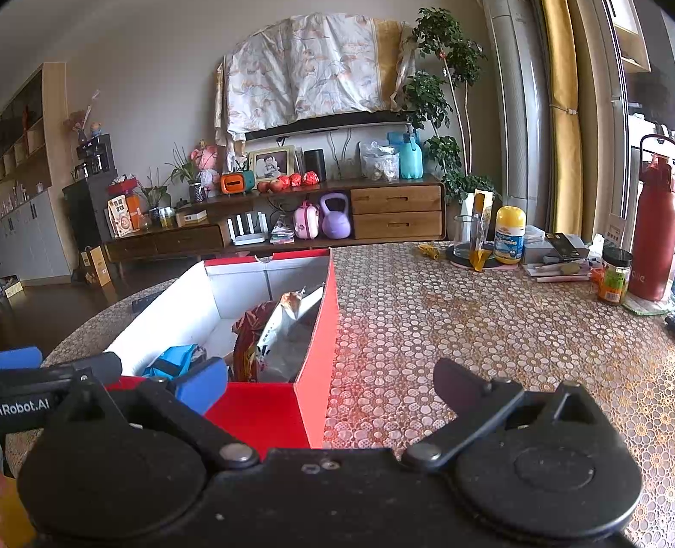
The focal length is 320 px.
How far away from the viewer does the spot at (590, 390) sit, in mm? 252 mm
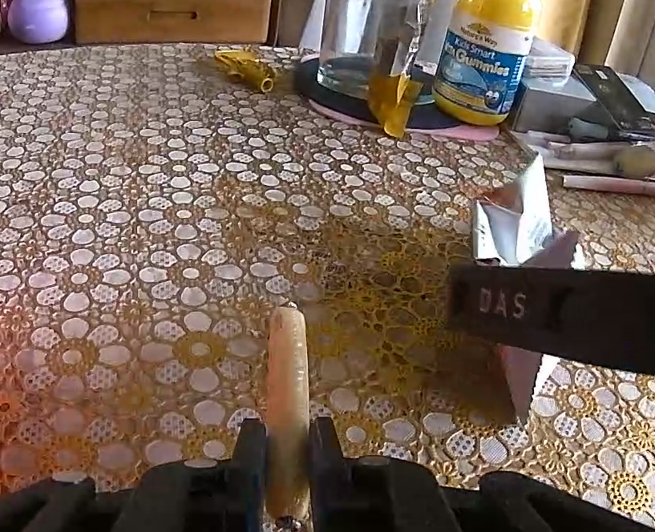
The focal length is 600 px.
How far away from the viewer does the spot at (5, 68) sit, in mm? 400 mm
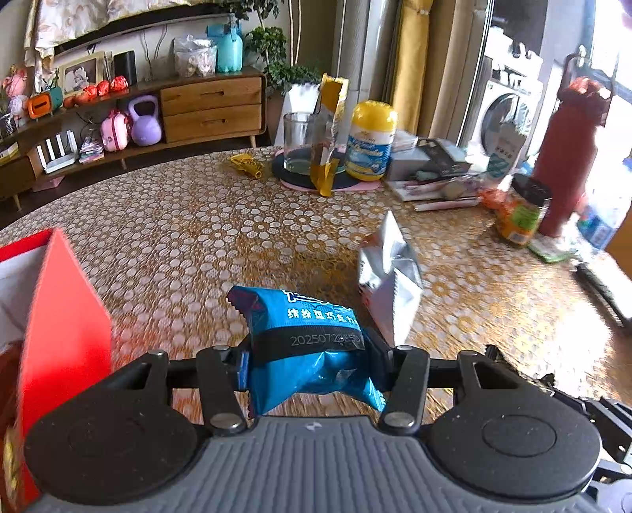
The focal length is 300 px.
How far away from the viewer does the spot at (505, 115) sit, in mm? 1349 mm
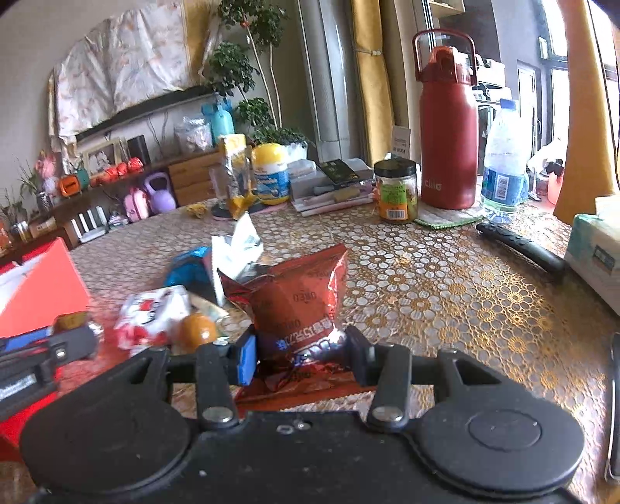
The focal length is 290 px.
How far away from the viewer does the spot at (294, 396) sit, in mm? 116 mm
